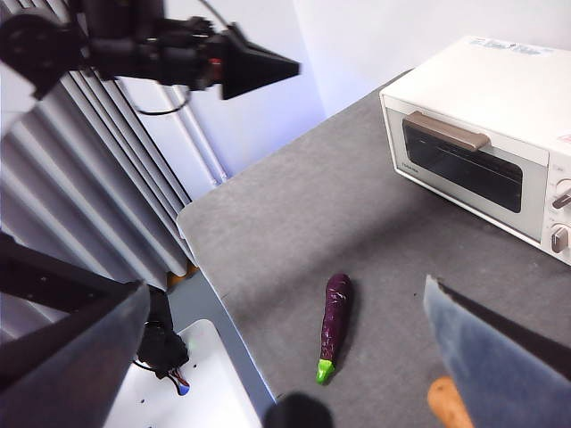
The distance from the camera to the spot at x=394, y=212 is 0.743 m.
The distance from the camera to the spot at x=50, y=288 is 0.481 m.
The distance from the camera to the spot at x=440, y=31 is 0.925 m.
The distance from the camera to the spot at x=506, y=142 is 0.506 m.
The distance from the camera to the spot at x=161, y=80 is 0.395 m.
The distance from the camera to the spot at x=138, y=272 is 1.813 m.
